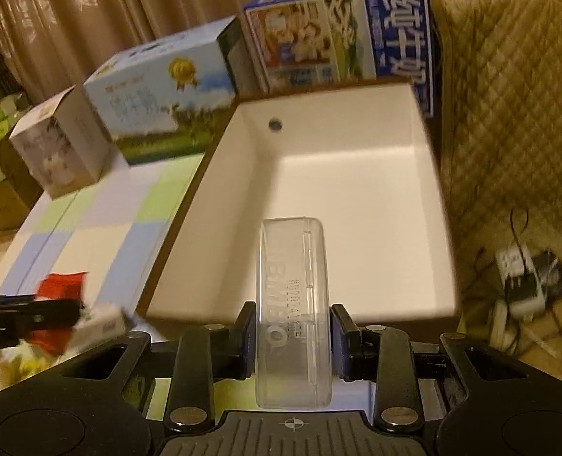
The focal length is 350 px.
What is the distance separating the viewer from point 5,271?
567 millimetres

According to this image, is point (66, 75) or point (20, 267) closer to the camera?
point (20, 267)

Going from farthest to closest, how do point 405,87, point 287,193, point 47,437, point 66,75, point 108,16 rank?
point 66,75
point 108,16
point 287,193
point 405,87
point 47,437

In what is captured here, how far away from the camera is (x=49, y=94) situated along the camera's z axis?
5.131 feet

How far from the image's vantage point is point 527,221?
0.679 metres

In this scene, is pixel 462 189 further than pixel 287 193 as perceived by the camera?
Yes

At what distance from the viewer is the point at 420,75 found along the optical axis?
0.483m

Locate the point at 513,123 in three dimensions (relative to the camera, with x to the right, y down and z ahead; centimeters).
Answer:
(42.7, -19.4, 54.5)

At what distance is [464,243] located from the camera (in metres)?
0.735

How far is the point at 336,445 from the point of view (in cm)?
5.0

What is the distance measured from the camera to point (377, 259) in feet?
1.271

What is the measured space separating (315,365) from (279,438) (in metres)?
0.068

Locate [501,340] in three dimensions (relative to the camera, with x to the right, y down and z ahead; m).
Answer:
(0.394, 0.204, 0.538)

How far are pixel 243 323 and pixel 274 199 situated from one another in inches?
15.22

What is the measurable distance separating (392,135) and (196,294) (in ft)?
1.123

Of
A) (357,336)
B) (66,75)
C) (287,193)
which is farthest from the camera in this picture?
(66,75)

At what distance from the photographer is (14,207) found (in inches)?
44.56

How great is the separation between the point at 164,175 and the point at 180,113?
11.6cm

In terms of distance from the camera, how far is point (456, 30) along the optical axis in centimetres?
45.1

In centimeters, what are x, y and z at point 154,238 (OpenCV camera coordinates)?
(-18.6, 1.5, 51.1)

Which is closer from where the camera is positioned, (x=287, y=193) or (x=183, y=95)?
(x=287, y=193)

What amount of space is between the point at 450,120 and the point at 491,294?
0.346 m

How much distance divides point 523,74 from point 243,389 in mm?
638
